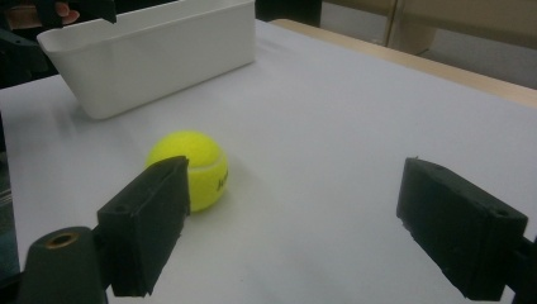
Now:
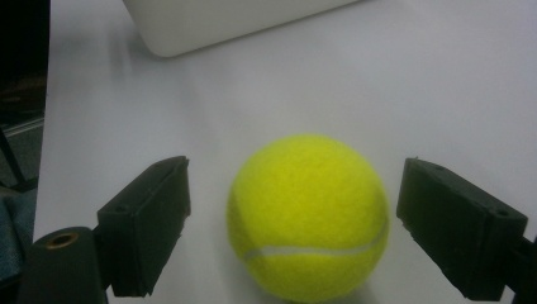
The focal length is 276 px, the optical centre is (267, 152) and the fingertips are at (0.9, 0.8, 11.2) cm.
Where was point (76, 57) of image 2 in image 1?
[30, 129]
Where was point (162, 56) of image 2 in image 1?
[100, 118]
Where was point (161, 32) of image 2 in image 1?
[98, 101]
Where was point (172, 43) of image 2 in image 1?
[107, 108]
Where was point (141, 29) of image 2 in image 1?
[83, 101]
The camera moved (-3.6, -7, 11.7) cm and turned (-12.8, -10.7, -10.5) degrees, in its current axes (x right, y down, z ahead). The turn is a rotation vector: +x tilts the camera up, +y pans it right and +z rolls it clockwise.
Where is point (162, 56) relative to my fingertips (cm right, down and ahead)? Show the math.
Match in image 1: (100, 118)
Lens distortion: small
Without the rotation = (100, 118) rotated by (12.8, 10.7, 10.5) degrees = (170, 33)
Parallax in y = 33 − 56 = -23 px
Pixels from centre = 33 − 152 = -119 px
Depth = (focal length × move down − pixels from centre × move ahead) ÷ parallax = (276 × (-7) − (-119) × 11.7) ÷ (-23) = (-1932 − (-1392.3)) ÷ (-23) = -539.7 ÷ (-23) = 23.5 cm
Right of the camera = (x − centre x) × depth ÷ focal length = (162 − 267) × 23.5 ÷ 276 = -8.9 cm
Down from the camera = (y − centre y) × depth ÷ focal length = (56 − 152) × 23.5 ÷ 276 = -8.2 cm
Offset = (right, down, depth) − fingertips = (-8.9, -8.2, 23.5) − (0.9, 0.8, 11.2) = (-9.8, -9.0, 12.3) cm
Would the fingertips close on that exact spot? no
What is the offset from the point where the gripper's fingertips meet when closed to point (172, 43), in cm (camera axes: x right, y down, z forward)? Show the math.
Match in image 1: (107, 108)
Lens distortion: small
Without the rotation = (107, 108) rotated by (12.8, 10.7, 10.5) degrees = (177, 24)
Parallax in y = 24 − 43 = -19 px
Pixels from centre = 24 − 152 = -128 px
Depth = (focal length × move down − pixels from centre × move ahead) ÷ parallax = (276 × (-7) − (-128) × 11.7) ÷ (-19) = (-1932 − (-1497.6)) ÷ (-19) = -434.4 ÷ (-19) = 22.9 cm
Right of the camera = (x − centre x) × depth ÷ focal length = (172 − 267) × 22.9 ÷ 276 = -7.9 cm
Down from the camera = (y − centre y) × depth ÷ focal length = (43 − 152) × 22.9 ÷ 276 = -9.0 cm
Offset = (right, down, depth) − fingertips = (-7.9, -9.0, 22.9) − (0.9, 0.8, 11.2) = (-8.8, -9.8, 11.7) cm
Would the fingertips close on that exact spot? no
